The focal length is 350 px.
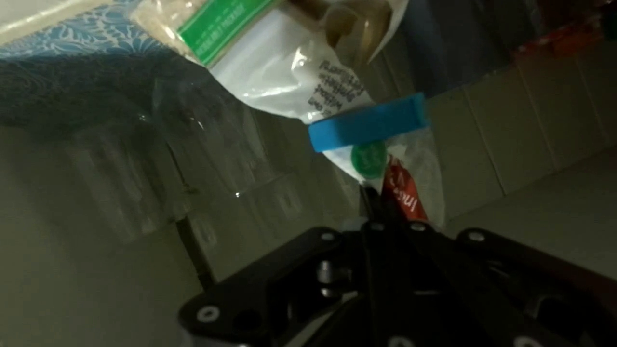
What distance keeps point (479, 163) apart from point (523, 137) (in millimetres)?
68

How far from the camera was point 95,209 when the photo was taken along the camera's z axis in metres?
0.25

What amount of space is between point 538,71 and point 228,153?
1.394 feet

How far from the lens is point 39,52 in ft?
0.60

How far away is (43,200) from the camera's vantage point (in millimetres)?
245

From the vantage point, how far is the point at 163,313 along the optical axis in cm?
34.8

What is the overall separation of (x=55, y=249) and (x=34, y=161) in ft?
0.21

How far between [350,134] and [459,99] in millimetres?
381

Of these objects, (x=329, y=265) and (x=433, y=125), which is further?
(x=433, y=125)

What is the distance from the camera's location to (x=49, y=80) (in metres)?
0.22

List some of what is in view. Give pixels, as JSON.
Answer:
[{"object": "white plastic packet", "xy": [279, 58]}]

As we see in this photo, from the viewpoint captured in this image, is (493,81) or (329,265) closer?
(329,265)

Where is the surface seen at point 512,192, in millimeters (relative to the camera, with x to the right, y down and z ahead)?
(276, 23, 483)

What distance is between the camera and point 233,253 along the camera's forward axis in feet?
1.46

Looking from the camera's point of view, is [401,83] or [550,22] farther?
[401,83]

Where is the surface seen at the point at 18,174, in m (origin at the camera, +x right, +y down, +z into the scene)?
(-0.193, 0.000, 0.234)

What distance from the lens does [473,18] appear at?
333 millimetres

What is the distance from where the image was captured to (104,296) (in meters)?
0.28
